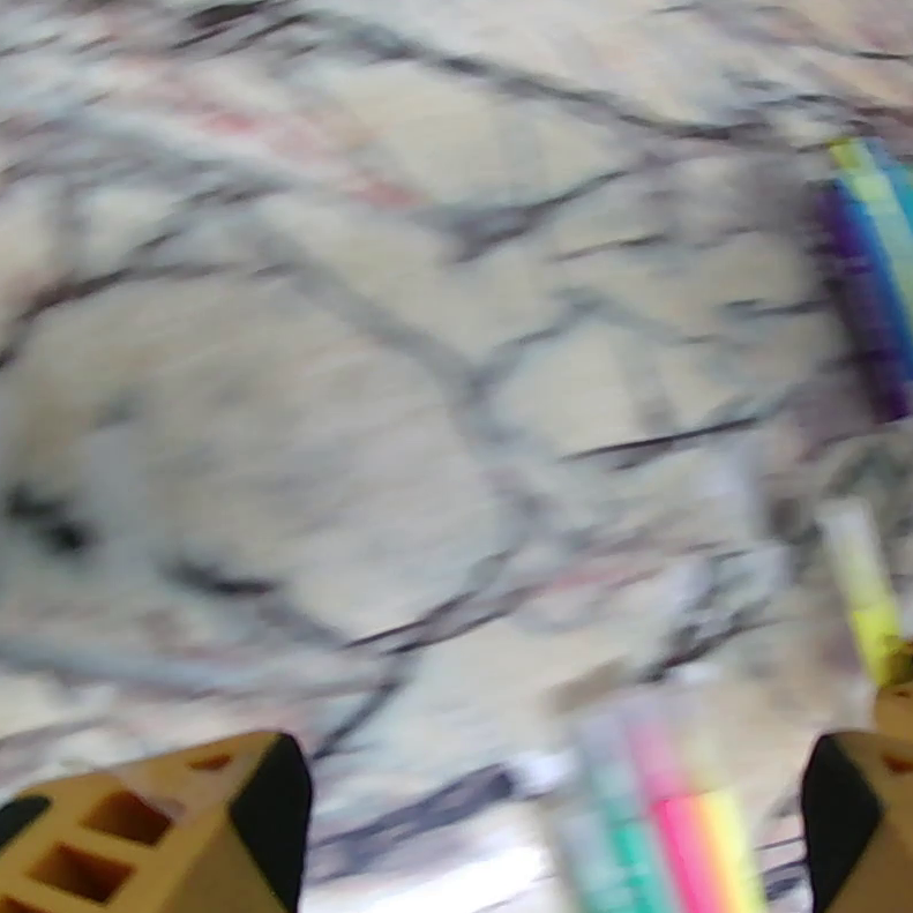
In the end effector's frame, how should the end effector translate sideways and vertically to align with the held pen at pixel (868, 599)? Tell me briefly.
You'd move 11.3 centimetres to the right and 8.6 centimetres down.
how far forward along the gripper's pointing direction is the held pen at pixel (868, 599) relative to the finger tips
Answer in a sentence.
Ignoring sideways offset, the held pen at pixel (868, 599) is ahead of the fingertips along the gripper's pointing direction by 11.3 centimetres.
